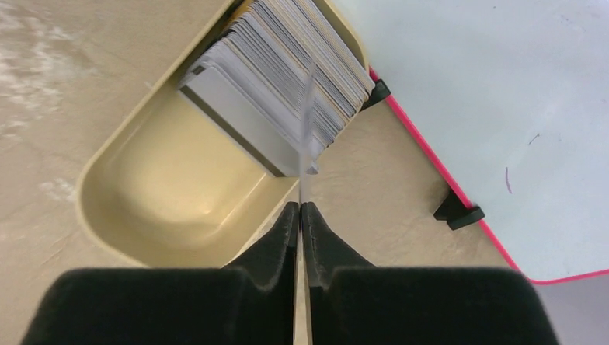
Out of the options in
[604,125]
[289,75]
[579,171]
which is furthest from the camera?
[579,171]

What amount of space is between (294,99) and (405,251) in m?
0.21

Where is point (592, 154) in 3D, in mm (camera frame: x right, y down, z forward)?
(210, -13, 243)

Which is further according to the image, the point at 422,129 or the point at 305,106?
the point at 422,129

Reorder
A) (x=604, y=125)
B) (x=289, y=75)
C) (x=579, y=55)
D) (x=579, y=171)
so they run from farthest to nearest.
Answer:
1. (x=579, y=171)
2. (x=604, y=125)
3. (x=579, y=55)
4. (x=289, y=75)

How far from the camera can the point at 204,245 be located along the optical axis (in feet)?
0.81

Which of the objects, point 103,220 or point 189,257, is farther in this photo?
point 189,257

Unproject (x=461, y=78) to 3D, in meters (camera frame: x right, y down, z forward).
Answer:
(0.107, -0.064, 0.229)

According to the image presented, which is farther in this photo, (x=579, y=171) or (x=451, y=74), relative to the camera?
(x=579, y=171)

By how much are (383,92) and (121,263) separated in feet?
0.70

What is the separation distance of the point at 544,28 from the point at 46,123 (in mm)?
301

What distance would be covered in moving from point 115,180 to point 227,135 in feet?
0.25

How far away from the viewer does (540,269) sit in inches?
12.98

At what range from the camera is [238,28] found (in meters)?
0.17

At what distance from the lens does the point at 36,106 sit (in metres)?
0.19

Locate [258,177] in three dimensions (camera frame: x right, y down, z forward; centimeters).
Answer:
(-3.4, 0.4, 24.7)

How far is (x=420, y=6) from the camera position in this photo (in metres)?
0.21

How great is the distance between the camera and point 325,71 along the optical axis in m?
0.19

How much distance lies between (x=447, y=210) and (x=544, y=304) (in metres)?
0.24

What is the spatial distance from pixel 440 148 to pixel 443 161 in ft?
0.05

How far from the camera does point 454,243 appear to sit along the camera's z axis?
0.35 meters

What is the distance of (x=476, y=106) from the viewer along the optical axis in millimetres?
239

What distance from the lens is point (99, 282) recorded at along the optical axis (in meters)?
0.03
